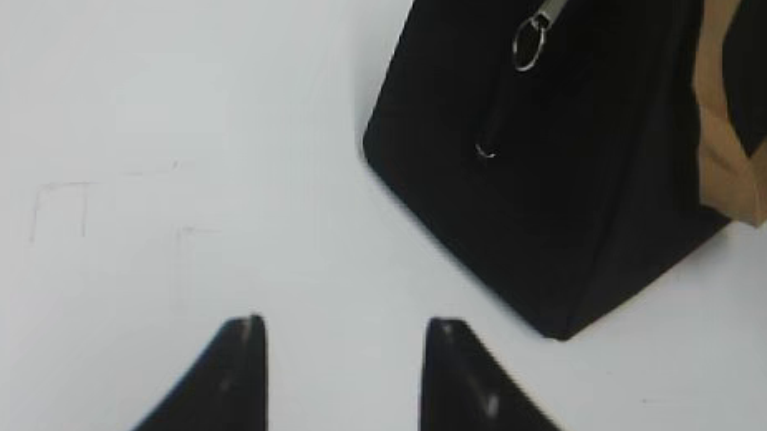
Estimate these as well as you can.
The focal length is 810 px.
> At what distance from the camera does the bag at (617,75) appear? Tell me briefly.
Estimated at 30.8cm.
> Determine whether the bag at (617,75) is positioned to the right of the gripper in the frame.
yes
